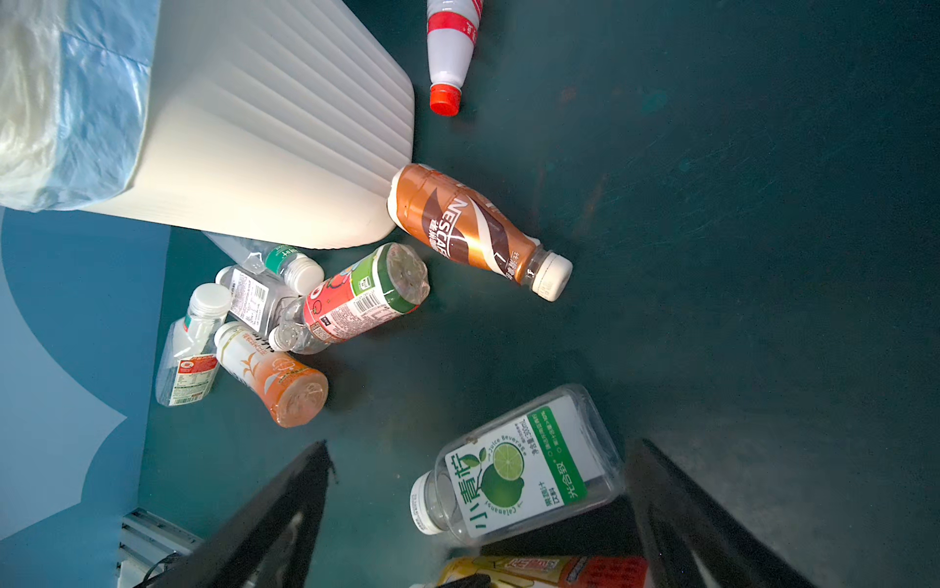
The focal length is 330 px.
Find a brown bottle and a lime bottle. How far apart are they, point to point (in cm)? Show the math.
Brown bottle: at (468, 229), depth ≈ 25.4 cm
Lime bottle: at (513, 473), depth ≈ 22.1 cm
Difference in the image plane ≈ 16.0 cm
Depth difference = 25.4 - 22.1 = 3.3 cm
Distance = √(difference in the image plane² + depth difference²) = √(16.0² + 3.3²) = 16.3 cm
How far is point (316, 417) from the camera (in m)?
0.388
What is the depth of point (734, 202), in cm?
21.4
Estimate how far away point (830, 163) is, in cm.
19.3
